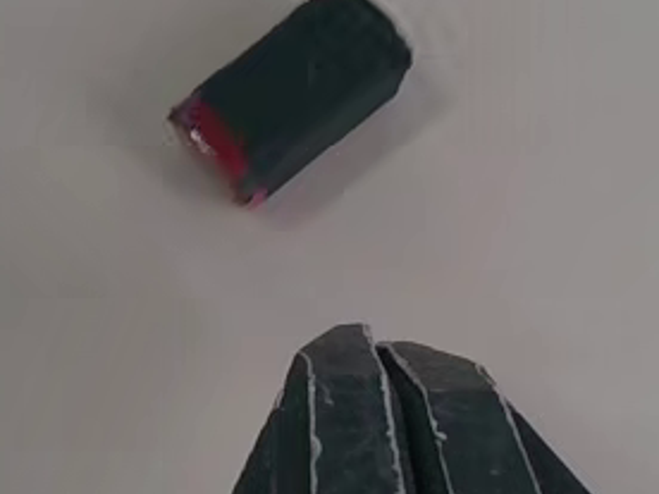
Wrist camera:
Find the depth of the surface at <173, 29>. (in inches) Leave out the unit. 5.6
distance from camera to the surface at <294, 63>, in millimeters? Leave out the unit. 132
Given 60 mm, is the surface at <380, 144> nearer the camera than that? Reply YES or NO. NO.
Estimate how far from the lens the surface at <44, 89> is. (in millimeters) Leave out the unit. 140
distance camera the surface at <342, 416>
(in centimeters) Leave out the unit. 7.3
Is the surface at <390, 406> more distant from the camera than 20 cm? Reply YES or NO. NO.
